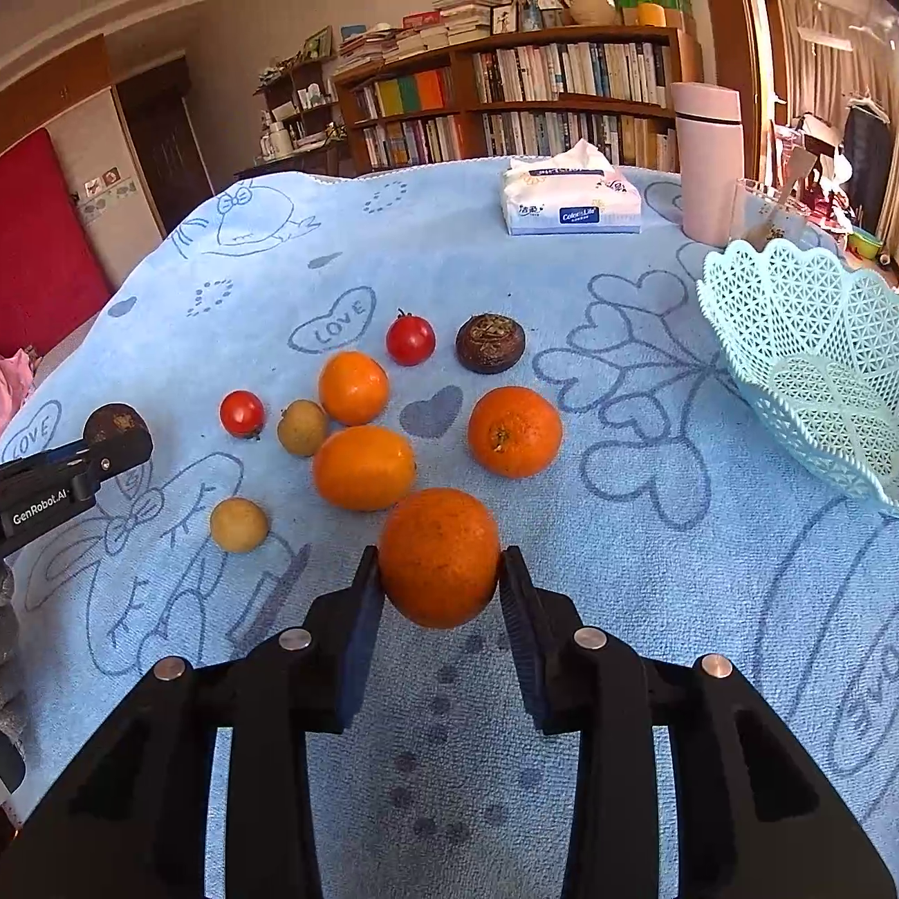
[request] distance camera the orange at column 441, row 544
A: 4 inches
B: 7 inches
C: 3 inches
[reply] A
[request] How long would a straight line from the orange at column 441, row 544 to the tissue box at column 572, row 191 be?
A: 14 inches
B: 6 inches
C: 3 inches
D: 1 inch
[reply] A
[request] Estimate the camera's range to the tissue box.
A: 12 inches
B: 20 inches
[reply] A
